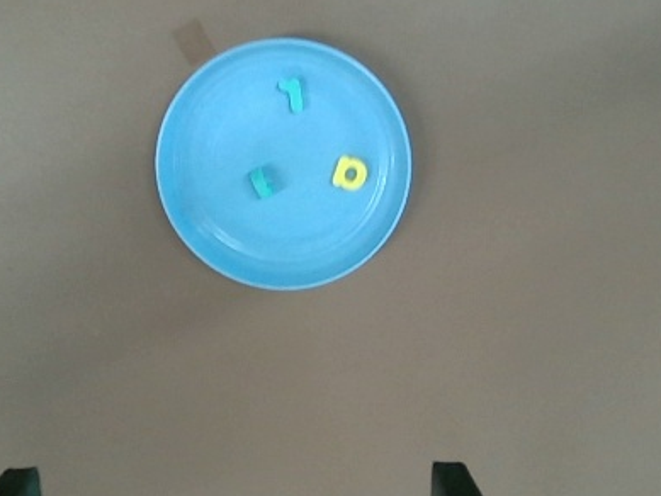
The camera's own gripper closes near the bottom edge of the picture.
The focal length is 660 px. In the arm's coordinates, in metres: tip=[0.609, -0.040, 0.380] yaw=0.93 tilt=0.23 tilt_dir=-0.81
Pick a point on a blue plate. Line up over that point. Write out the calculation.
Blue plate: at (282, 146)
Spot straight below the gripper: (287, 160)
Gap right in the image ≈ -0.003 m
Gap up in the image ≈ 0.011 m
Image right, in the arm's axes = (cos(yaw), sin(yaw)) = (cos(0.93), sin(0.93)) = (0.598, 0.802)
Image up, in the arm's axes = (-sin(yaw), cos(yaw)) = (-0.802, 0.598)
Move = gap right · image right + gap up · image up = -0.003 · (0.598, 0.802) + 0.011 · (-0.802, 0.598) = (-0.011, 0.004) m
New position = tip + move = (0.609, -0.040) + (-0.011, 0.004) = (0.598, -0.036) m
Length of the move = √((-0.011)² + 0.004²) = 0.012 m
Lined up before moving (within 0.02 m)? 0.012 < 0.02, so yes
